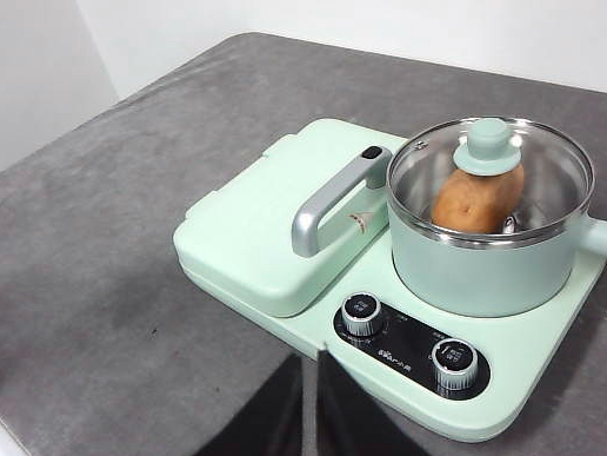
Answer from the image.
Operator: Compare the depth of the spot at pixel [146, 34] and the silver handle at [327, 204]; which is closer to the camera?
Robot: silver handle at [327, 204]
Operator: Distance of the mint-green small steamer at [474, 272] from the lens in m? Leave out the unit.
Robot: 0.397
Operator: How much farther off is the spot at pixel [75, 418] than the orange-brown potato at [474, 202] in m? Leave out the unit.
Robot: 0.071
